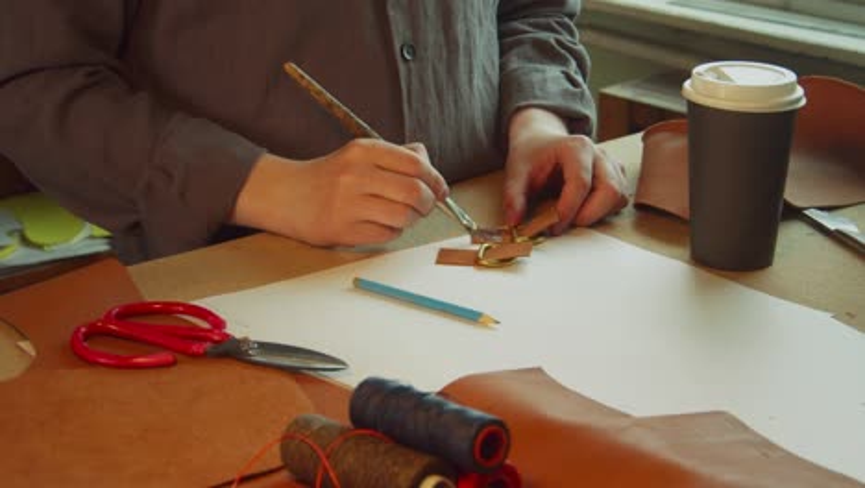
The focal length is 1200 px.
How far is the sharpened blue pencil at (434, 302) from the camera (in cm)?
88.7
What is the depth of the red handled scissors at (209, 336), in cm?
81.5
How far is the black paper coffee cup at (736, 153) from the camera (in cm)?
92.0
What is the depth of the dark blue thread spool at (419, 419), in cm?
60.2
